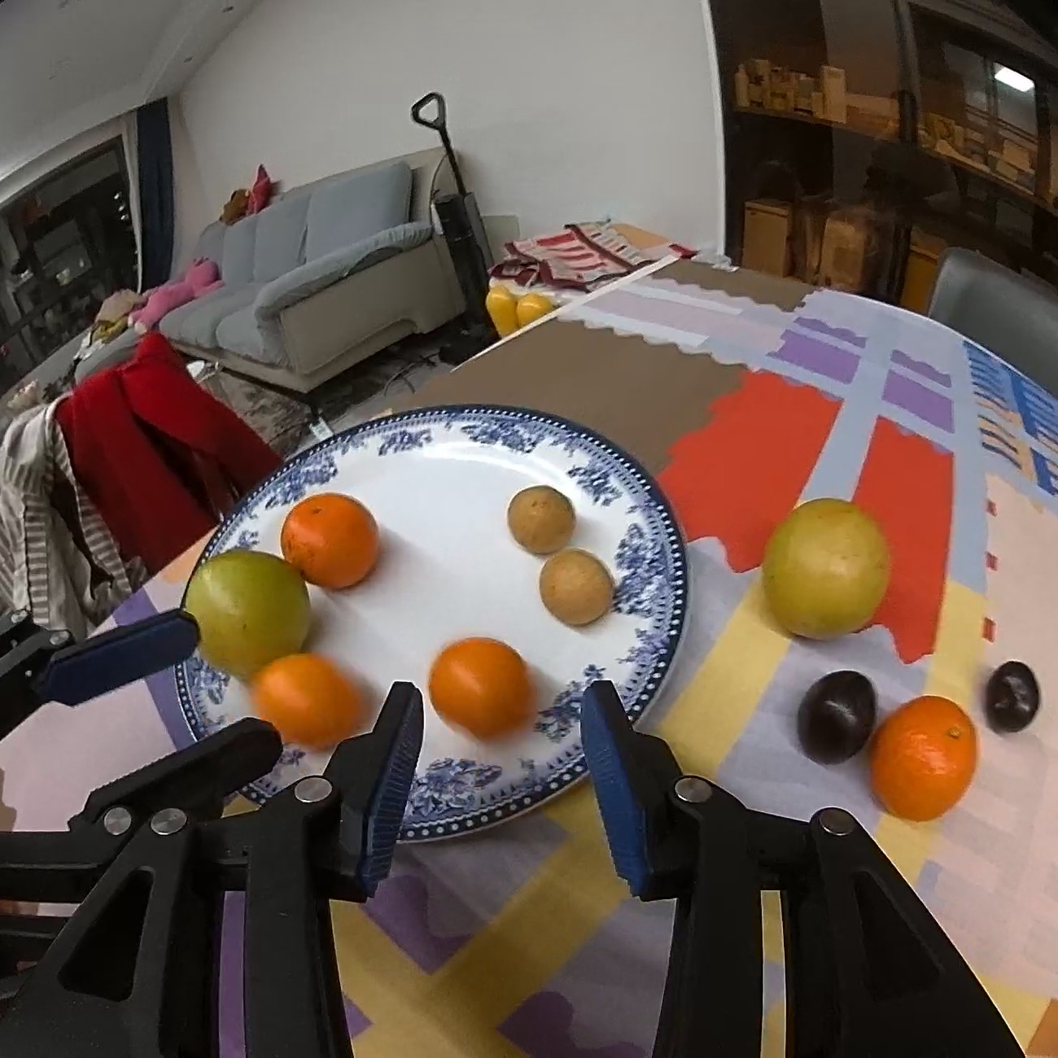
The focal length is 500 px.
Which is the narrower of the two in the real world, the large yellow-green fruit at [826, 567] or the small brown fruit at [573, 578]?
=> small brown fruit
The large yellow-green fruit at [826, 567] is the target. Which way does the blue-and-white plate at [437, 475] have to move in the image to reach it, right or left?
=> right
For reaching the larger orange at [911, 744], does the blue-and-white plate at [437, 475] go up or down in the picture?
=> down
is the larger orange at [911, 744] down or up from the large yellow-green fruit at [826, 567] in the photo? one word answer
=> down
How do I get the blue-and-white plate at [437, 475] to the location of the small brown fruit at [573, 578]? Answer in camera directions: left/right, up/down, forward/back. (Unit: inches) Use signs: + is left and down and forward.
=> (-2.2, 1.9, -3.0)
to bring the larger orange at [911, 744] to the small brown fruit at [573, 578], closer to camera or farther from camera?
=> farther
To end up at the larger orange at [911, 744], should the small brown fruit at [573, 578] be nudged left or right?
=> right
